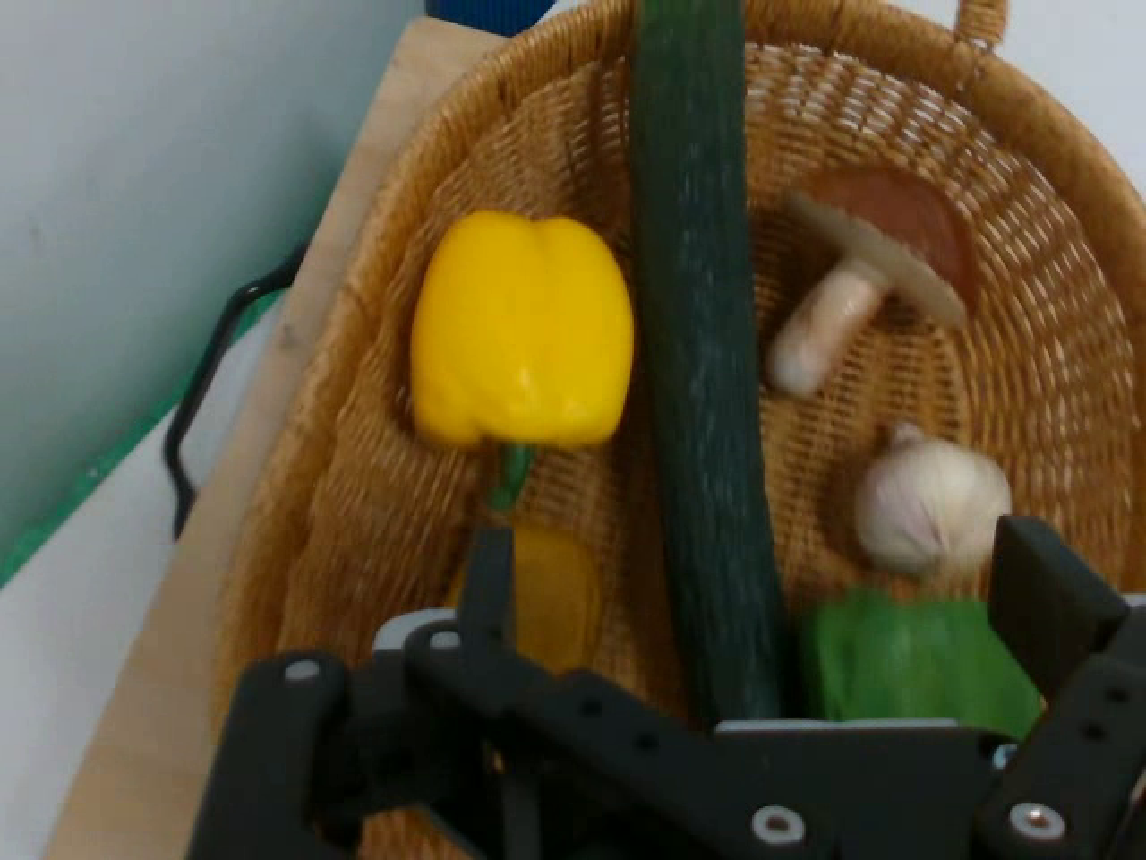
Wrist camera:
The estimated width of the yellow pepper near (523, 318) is 7 cm.
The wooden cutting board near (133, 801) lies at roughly 34 cm from the camera.
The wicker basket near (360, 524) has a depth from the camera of 36 cm.
